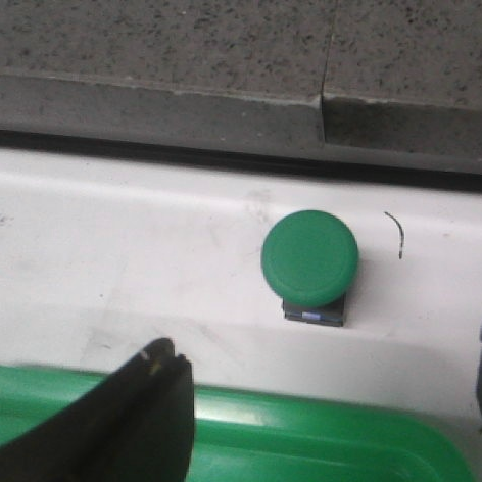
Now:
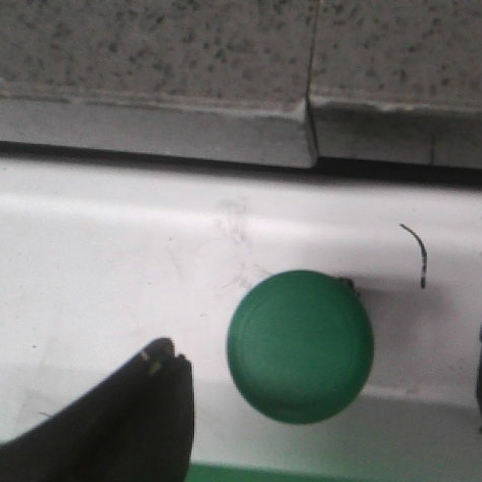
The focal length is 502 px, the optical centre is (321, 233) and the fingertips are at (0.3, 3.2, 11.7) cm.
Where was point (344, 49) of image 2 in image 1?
[345, 66]
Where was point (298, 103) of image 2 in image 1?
[315, 97]
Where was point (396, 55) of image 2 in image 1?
[377, 70]
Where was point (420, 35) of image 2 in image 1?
[392, 59]
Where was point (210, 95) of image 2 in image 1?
[261, 90]
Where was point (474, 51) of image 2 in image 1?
[424, 69]
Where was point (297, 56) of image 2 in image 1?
[316, 69]
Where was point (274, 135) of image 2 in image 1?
[298, 121]
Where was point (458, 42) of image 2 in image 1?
[414, 63]
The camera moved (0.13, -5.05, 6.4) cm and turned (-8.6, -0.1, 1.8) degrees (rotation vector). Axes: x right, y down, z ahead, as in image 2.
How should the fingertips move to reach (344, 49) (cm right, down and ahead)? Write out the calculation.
Match in image 1: (345, 66)
Lens distortion: small
Corrected for the turn = (345, 66) rotated by (8.6, 0.1, -1.8) degrees = (341, -24)
Disparity in y = -24 − 49 = -73 px
Pixels from centre = -24 − 233 = -257 px
Depth = (focal length × move down − pixels from centre × move ahead) / disparity = (502 × (-5.05) − (-257) × 6.4) / (-73) = (-2535.1 − (-1644.8)) / (-73) = -890.3 / (-73) = 12.2 cm
Right of the camera = (x − centre x) × depth / focal length = (344 − 321) × 12.2 / 502 = 0.6 cm
Down from the camera = (y − centre y) × depth / focal length = (49 − 233) × 12.2 / 502 = -4.5 cm
Offset = (right, down, depth) − fingertips = (0.6, -4.5, 12.2) − (0.3, 3.2, 11.7) = (0.3, -7.7, 0.5) cm
Between the fingers? no
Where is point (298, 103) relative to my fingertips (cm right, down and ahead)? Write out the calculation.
Match in image 1: (315, 97)
Lens distortion: small
Corrected for the turn = (315, 97) rotated by (8.6, 0.1, -1.8) degrees = (310, 12)
Disparity in y = 12 − 103 = -91 px
Pixels from centre = 12 − 233 = -221 px
Depth = (focal length × move down − pixels from centre × move ahead) / disparity = (502 × (-5.05) − (-221) × 6.4) / (-91) = (-2535.1 − (-1414.4)) / (-91) = -1120.7 / (-91) = 12.3 cm
Right of the camera = (x − centre x) × depth / focal length = (298 − 321) × 12.3 / 502 = -0.6 cm
Down from the camera = (y − centre y) × depth / focal length = (103 − 233) × 12.3 / 502 = -3.2 cm
Offset = (right, down, depth) − fingertips = (-0.6, -3.2, 12.3) − (0.3, 3.2, 11.7) = (-0.9, -6.4, 0.6) cm
Between the fingers? no
